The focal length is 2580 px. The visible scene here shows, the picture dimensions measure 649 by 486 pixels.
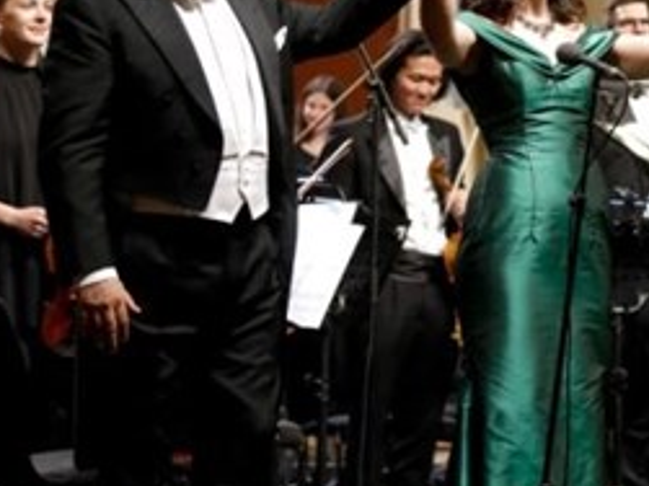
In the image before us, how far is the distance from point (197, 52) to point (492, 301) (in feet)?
2.62

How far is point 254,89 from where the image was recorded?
4.49 metres

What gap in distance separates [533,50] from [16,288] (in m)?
1.52

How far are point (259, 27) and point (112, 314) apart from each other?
607 millimetres

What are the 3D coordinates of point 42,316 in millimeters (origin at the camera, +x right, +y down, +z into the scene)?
(-604, 157, 5635)

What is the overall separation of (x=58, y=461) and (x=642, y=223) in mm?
2062

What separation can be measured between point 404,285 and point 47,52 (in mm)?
2835

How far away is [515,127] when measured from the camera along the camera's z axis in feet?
16.1

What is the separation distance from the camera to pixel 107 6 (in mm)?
4437

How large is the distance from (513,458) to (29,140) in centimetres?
159

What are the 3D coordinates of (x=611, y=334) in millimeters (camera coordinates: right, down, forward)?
(555, 179, 4995)

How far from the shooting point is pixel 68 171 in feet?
14.3

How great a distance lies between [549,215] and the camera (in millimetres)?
4863

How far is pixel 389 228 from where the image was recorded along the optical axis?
22.8 ft

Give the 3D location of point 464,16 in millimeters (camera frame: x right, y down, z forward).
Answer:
(264, -430, 4899)

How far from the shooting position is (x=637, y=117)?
7195mm

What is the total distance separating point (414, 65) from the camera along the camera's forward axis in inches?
287

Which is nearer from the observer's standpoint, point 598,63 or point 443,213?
point 598,63

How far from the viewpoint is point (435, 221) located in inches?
287
